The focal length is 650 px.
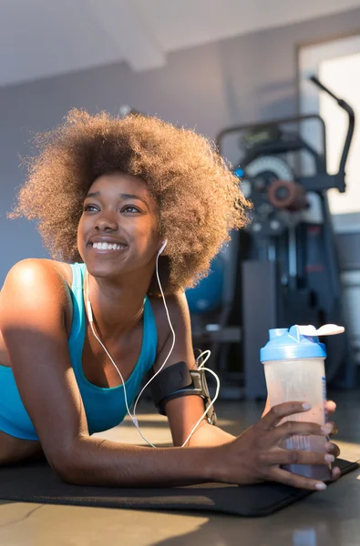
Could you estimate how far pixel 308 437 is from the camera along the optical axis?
3.72ft

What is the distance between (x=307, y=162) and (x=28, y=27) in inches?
117

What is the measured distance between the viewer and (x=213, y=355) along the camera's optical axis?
473 centimetres

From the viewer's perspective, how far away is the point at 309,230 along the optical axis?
5301 mm

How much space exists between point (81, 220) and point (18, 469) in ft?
2.15

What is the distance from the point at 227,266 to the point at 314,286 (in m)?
0.75

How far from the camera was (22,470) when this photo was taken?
1609mm

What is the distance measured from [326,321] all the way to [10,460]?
373 centimetres

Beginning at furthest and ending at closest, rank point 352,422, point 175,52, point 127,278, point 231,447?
point 175,52 → point 352,422 → point 127,278 → point 231,447

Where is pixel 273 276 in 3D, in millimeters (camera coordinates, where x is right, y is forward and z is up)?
(605, 4160, -21)

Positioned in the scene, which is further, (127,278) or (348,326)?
(348,326)

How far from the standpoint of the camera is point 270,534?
99 cm

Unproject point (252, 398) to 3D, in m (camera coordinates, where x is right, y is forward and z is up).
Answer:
(0.45, 4.03, -0.78)

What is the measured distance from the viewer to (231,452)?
1.16 m

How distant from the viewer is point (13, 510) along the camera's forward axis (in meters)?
1.20

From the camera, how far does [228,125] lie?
6.25 metres

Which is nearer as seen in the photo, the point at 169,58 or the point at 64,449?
the point at 64,449

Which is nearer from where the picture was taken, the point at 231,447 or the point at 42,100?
the point at 231,447

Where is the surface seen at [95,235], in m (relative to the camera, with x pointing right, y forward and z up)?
(-0.19, 1.43, 0.08)

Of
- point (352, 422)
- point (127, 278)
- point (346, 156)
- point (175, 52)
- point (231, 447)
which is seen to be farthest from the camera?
point (175, 52)

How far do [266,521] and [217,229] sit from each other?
846 millimetres

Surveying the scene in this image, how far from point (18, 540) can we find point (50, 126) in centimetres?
657

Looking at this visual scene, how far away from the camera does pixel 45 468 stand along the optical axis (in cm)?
163
